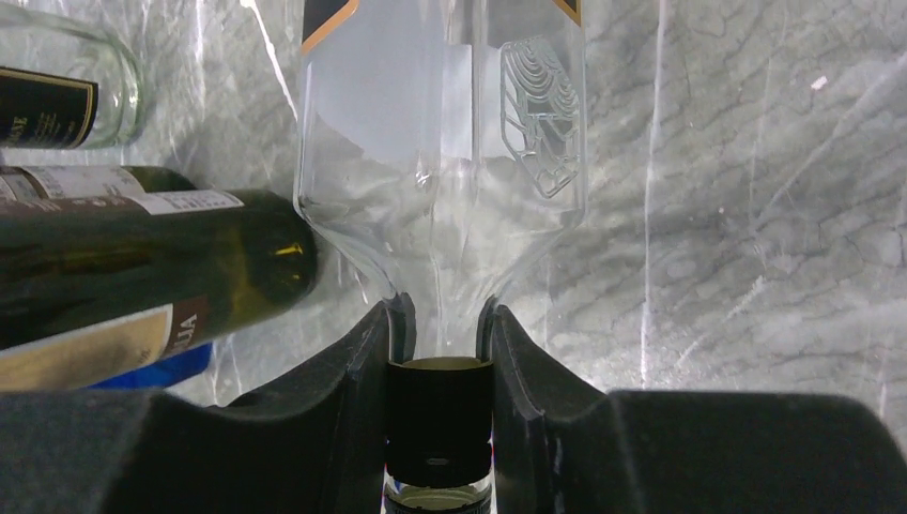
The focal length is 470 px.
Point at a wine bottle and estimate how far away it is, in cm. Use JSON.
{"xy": [140, 273], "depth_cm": 17.4}
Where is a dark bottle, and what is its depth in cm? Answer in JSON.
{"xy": [29, 182], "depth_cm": 22.4}
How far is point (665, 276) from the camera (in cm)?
18.0
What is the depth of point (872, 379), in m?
0.155
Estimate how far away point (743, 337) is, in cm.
17.1
